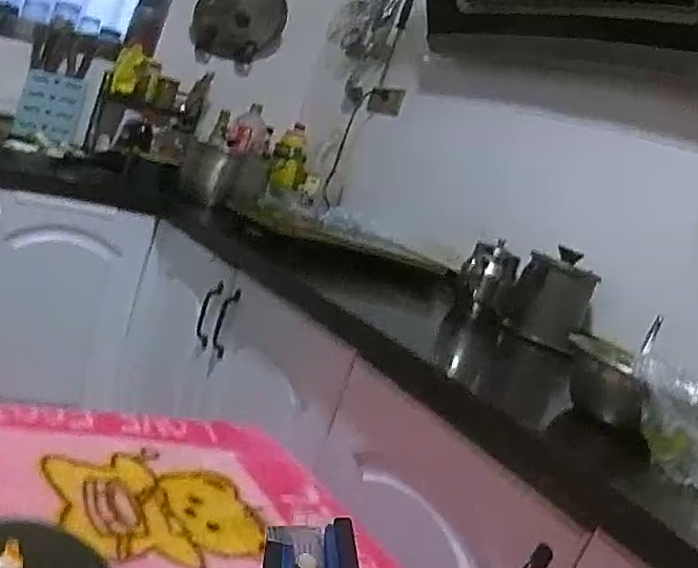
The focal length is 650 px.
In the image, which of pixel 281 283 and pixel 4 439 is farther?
pixel 281 283

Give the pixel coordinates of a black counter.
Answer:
[509,380]

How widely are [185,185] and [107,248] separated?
0.810 ft

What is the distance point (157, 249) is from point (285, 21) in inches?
38.19

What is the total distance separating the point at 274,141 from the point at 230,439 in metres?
1.491

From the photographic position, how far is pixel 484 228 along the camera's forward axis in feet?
4.655

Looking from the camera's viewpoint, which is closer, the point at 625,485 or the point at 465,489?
the point at 625,485

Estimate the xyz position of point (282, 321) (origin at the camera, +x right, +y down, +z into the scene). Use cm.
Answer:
(-9.9, 5.5, 95.9)

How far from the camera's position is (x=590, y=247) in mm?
1187

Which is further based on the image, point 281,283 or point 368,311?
point 281,283

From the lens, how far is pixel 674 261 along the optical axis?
1.040 metres

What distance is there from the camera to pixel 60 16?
172.1cm

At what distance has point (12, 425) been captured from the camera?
1.896 ft

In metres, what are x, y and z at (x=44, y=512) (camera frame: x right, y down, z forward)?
(-0.251, 0.182, 0.468)

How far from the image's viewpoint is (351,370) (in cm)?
80.4

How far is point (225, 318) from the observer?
1115mm

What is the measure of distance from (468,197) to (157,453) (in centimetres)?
103.4

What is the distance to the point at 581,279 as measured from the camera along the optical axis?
1076 millimetres
